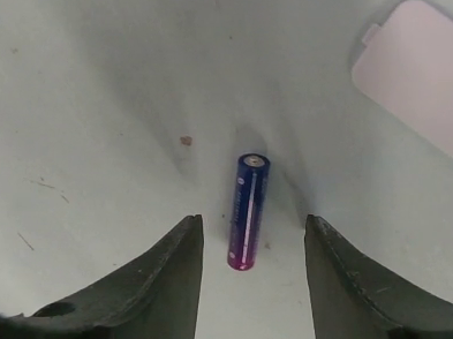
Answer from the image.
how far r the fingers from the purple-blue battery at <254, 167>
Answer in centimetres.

2.1 centimetres

